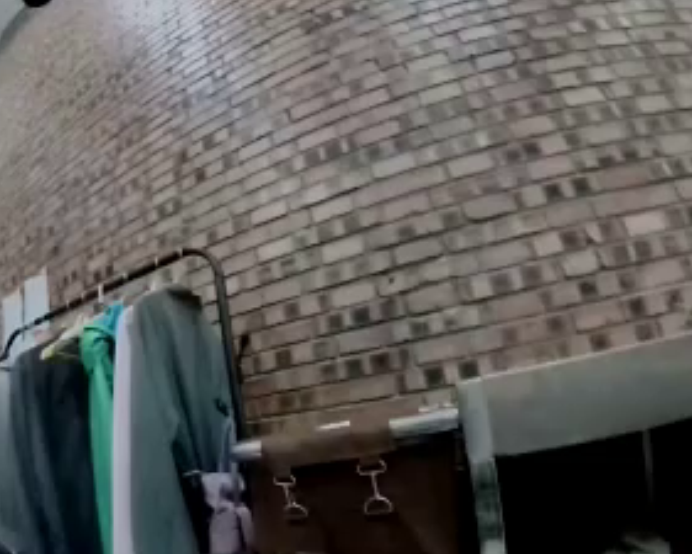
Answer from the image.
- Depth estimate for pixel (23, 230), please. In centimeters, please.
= 154.8
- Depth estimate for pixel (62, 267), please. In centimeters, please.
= 136.1
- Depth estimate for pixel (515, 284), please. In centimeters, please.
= 87.7
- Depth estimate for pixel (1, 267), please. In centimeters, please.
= 156.5
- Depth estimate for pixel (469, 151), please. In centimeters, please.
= 99.6
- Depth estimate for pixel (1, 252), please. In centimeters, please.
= 159.4
